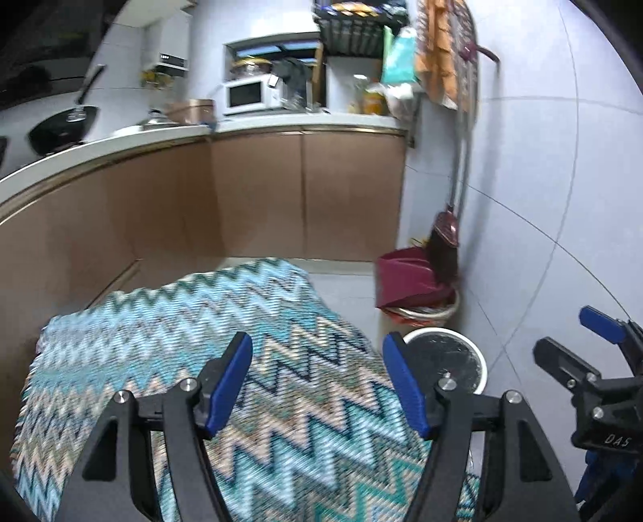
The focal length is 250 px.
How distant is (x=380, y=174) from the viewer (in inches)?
40.33

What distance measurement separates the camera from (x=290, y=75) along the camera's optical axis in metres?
1.039

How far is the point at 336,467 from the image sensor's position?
0.181 m

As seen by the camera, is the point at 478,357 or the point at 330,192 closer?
the point at 478,357

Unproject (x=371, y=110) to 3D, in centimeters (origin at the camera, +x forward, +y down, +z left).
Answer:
(117.8, -91.9, -30.7)

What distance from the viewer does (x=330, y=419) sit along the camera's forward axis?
0.229m

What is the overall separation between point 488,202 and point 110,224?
3.555ft

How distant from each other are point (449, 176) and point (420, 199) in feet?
0.526

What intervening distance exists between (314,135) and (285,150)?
0.474 ft

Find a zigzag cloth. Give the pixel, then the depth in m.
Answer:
[193, 337], 0.324 m

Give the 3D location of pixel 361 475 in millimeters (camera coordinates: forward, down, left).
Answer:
(172, 194, -40)

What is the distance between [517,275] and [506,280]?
49 millimetres

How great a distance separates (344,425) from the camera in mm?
221

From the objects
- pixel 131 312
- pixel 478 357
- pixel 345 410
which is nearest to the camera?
pixel 345 410

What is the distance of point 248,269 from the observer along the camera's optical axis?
47.6 centimetres

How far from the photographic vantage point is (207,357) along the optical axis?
295 millimetres

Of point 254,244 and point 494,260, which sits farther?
point 254,244

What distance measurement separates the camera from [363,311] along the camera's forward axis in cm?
108.7
